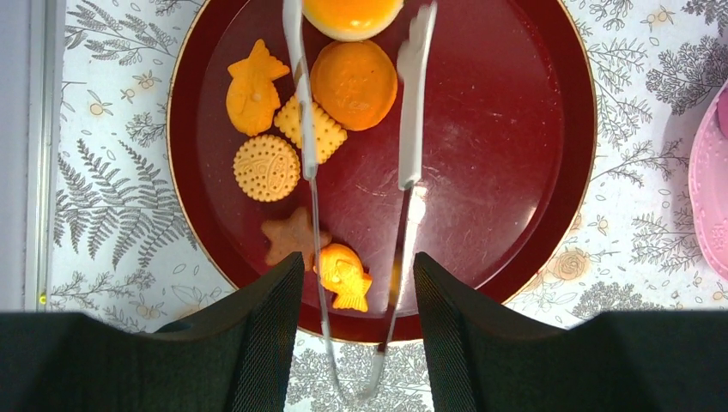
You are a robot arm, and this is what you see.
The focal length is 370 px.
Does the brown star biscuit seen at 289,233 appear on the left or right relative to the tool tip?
left
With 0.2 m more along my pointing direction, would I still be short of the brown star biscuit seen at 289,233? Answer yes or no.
No
